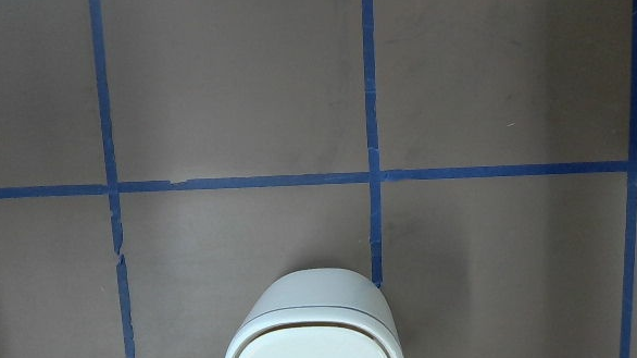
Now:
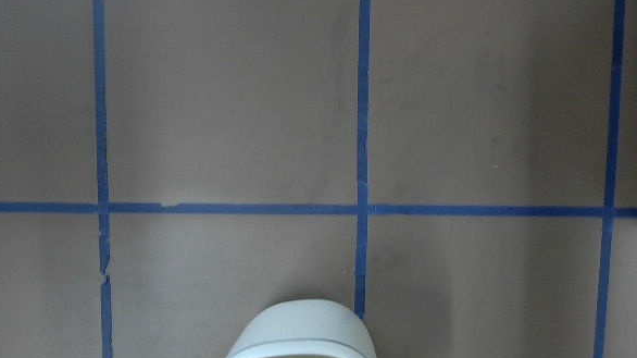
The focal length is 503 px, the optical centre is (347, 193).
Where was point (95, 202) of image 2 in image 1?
[104, 183]
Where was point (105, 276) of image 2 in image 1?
[120, 257]
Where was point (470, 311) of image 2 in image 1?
[490, 275]
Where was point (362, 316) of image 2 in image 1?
[379, 284]
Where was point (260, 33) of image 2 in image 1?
out of view
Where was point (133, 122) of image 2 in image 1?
[136, 99]
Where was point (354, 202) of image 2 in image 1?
[366, 170]
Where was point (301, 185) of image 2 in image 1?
[310, 154]
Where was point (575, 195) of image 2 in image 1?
[597, 150]
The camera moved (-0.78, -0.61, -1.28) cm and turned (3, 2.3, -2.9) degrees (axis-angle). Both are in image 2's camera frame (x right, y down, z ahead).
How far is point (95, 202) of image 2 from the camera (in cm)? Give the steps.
Same point in image 1: (104, 183)
Lens distortion: small
With the camera's turn undone = (104, 183) rotated by (-3, -2.3, 2.9) degrees = (79, 196)
Parallax in x = 79 - 95 = -16 px
Pixels from centre = 79 - 347 = -268 px
Depth = (focal length * move right - pixels from centre * move ahead) / parallax = (503 * (-0.78) - (-268) * (-1.28)) / (-16) = (-392.34 - 343.04) / (-16) = -735.38 / (-16) = 46.0 cm
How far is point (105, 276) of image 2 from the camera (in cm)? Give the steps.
Same point in image 1: (120, 257)
Lens distortion: small
With the camera's turn undone = (120, 257) rotated by (-3, -2.3, 2.9) degrees = (90, 273)
Parallax in x = 90 - 105 = -15 px
Pixels from centre = 90 - 347 = -257 px
Depth = (focal length * move right - pixels from centre * move ahead) / parallax = (503 * (-0.78) - (-257) * (-1.28)) / (-15) = (-392.34 - 328.96) / (-15) = -721.3 / (-15) = 48.1 cm
